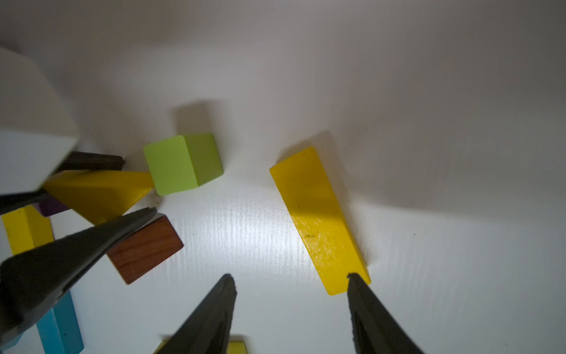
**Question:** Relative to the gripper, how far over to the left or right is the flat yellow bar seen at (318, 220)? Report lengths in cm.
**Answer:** right by 1.9 cm

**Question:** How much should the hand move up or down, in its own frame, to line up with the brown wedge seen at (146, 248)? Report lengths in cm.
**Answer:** down by 2.7 cm

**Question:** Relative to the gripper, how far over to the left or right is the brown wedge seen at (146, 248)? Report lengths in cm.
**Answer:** left by 10.8 cm

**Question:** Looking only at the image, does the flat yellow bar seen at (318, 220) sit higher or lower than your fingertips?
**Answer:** higher

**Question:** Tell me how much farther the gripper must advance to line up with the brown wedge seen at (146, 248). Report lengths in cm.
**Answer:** 4.8 cm

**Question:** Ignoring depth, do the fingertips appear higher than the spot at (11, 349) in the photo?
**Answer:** yes

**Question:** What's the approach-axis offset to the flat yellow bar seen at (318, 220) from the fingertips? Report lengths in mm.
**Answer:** 36 mm

